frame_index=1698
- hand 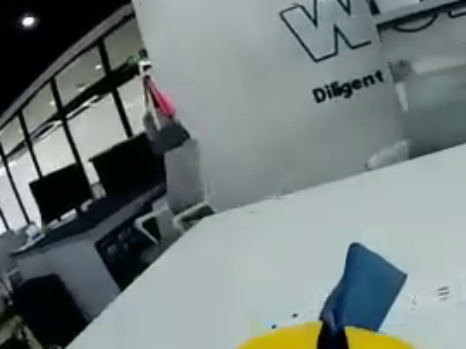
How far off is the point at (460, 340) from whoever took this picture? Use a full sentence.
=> Relative to the camera, the point at (460, 340) sits at a depth of 0.9 feet.
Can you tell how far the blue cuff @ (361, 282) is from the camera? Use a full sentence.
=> In this image, the depth of the blue cuff @ (361, 282) is roughly 0.4 feet.
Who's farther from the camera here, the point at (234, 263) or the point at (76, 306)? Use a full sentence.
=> Of the point at (234, 263) and the point at (76, 306), the more remote from the camera is the point at (76, 306).
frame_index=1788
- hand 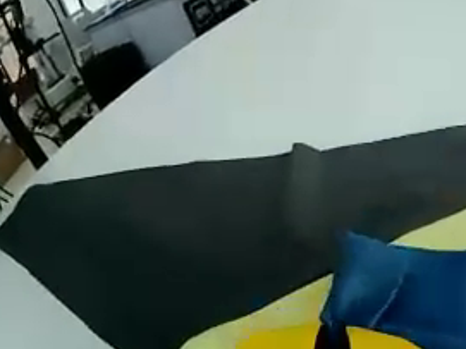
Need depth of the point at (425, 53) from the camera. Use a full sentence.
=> The point at (425, 53) sits 0.8 feet from the camera.
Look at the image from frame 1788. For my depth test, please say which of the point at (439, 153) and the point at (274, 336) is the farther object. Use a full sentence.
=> Between the point at (439, 153) and the point at (274, 336), the greater distance from the camera belongs to the point at (439, 153).
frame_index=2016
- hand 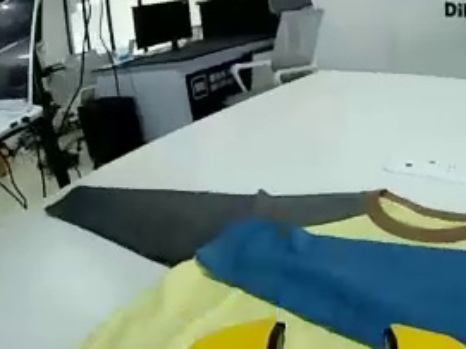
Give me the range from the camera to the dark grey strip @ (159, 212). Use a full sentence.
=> The dark grey strip @ (159, 212) has a depth from the camera of 1.4 feet.
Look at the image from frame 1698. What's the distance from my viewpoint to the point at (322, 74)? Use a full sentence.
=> The point at (322, 74) appears at a camera distance of 8.1 feet.
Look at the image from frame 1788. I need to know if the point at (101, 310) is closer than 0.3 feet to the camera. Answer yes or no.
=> no
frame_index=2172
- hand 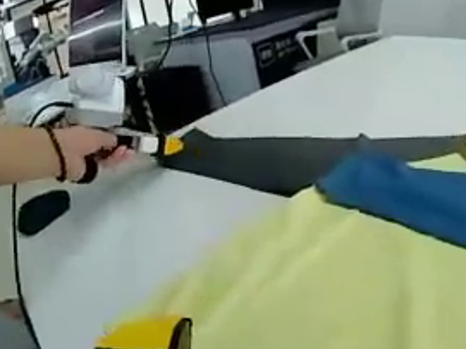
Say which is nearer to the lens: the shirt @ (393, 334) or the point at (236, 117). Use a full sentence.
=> Of the shirt @ (393, 334) and the point at (236, 117), the lower depth value goes to the shirt @ (393, 334).
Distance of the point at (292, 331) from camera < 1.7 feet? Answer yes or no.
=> yes
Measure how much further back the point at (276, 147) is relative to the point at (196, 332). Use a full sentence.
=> The offset in depth of the point at (276, 147) relative to the point at (196, 332) is 0.8 feet.
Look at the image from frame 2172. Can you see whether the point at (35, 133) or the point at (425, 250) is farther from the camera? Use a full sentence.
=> Between the point at (425, 250) and the point at (35, 133), the one that lies farther from the camera is the point at (35, 133).
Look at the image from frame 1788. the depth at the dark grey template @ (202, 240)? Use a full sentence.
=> Relative to the camera, the dark grey template @ (202, 240) sits at a depth of 0.6 feet.
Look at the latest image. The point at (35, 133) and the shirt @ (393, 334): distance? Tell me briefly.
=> Straight-line distance, the point at (35, 133) to the shirt @ (393, 334): 1.3 feet.
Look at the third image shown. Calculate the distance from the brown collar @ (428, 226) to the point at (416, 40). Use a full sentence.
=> In the real scene, the brown collar @ (428, 226) and the point at (416, 40) are separated by 8.0 feet, point to point.
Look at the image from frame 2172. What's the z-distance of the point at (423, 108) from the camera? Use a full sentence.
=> The z-distance from the camera to the point at (423, 108) is 1.6 feet.
